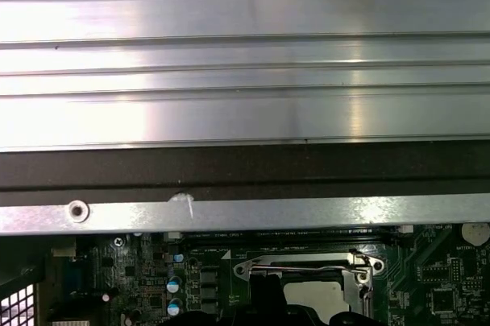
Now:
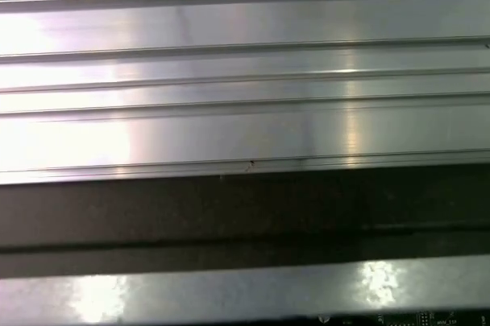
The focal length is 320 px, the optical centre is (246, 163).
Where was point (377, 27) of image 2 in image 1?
[422, 21]
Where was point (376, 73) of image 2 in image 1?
[420, 63]
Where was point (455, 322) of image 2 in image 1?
[481, 278]
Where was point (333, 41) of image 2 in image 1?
[382, 33]
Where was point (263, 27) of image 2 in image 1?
[320, 18]
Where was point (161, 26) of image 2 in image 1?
[228, 15]
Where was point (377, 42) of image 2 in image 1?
[422, 34]
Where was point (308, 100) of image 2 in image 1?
[358, 86]
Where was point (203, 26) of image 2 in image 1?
[266, 16]
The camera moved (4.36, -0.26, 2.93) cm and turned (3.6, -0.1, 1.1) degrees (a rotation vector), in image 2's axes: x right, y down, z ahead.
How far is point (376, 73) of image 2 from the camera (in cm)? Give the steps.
Same point in image 1: (420, 63)
Lens distortion: small
With the camera's turn undone = (420, 63) rotated by (-3.6, 0.1, -1.1) degrees = (416, 81)
Parallax in x = 416 - 376 = 40 px
Pixels from centre = 416 - 246 = 170 px
Depth = (focal length × move right - pixels from centre × move ahead) / parallax = (320 × 4.36 - 170 × 2.93) / 40 = (1395.2 - 498.1) / 40 = 897.1 / 40 = 22.4 cm
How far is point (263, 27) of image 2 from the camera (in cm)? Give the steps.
Same point in image 1: (320, 18)
Lens distortion: small
With the camera's turn undone = (320, 18) rotated by (-3.6, 0.1, -1.1) degrees = (316, 40)
Parallax in x = 316 - 263 = 53 px
Pixels from centre = 316 - 246 = 70 px
Depth = (focal length × move right - pixels from centre × move ahead) / parallax = (320 × 4.36 - 70 × 2.93) / 53 = (1395.2 - 205.1) / 53 = 1190.1 / 53 = 22.5 cm
